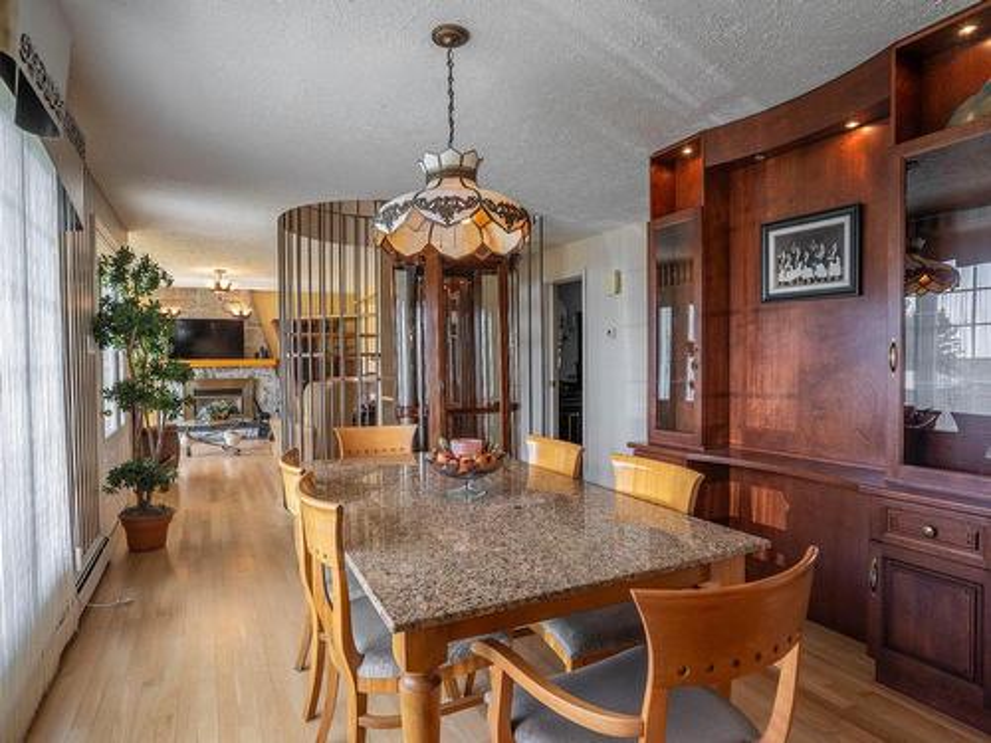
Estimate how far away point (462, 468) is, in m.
2.133
